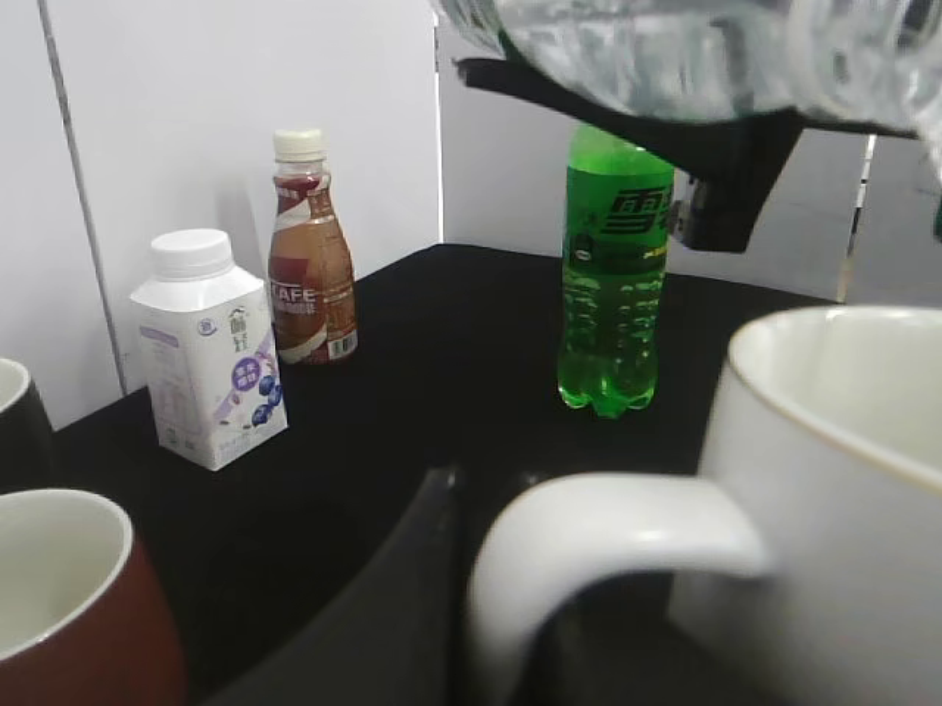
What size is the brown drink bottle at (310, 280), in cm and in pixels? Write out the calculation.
Physical size ≈ 16.3 cm
Edge pixels: (301, 131), (316, 363)
Size in the image = √((316 - 301)² + (363 - 131)²) = 232 px
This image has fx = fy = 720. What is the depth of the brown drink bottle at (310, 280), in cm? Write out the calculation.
Depth = focal length × physical size / size in the image = 720 × 16.3 / 232 = 50.6 cm
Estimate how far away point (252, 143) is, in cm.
52.7
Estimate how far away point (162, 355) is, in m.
0.39
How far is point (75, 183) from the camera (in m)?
0.42
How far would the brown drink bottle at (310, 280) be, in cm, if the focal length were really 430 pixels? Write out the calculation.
Depth = focal length × physical size / size in the image = 430 × 16.3 / 232 = 30.2 cm
